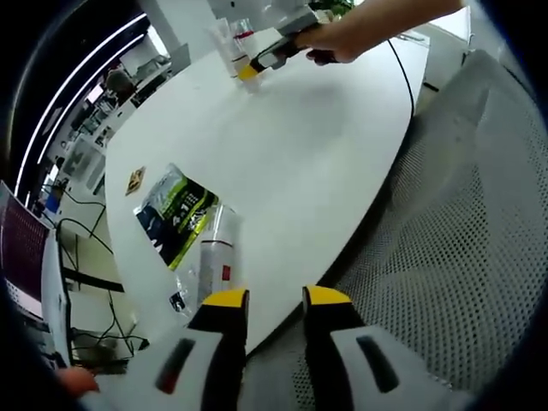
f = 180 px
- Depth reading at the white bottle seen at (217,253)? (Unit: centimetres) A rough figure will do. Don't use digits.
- sixteen centimetres
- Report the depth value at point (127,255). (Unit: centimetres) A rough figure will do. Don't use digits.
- twenty-three centimetres
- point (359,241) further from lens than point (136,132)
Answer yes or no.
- no
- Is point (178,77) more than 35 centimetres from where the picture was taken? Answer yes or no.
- yes
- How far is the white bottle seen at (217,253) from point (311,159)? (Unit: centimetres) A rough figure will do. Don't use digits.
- fifteen centimetres
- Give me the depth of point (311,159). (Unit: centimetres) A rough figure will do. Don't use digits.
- twenty-two centimetres
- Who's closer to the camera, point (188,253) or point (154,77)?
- point (188,253)
